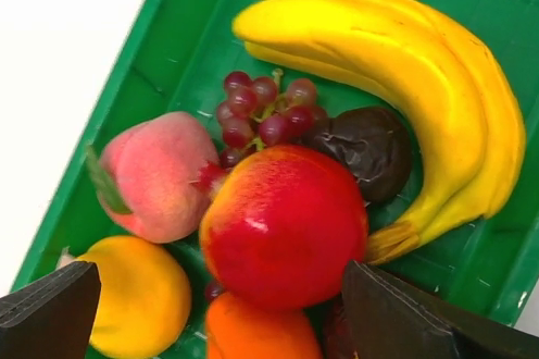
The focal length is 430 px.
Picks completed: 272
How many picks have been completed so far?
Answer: 272 picks
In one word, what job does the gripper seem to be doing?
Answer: Picking
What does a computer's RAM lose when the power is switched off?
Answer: The data stored in it
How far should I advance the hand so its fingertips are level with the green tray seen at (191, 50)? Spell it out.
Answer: Twenty centimetres
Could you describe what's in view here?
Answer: A green tray holds an assortment of fruit, including bananas, a bunch of reddish grapes, a large red fruit in the middle and a pink peach-like one. There are also yellow and orange pieces near the bottom and a dark, wrinkled one by the bananas. Two dark gripper fingers reach in from the lower corners, and the surface outside the tray is white.
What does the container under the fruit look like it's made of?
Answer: It looks like it's made of plastic.
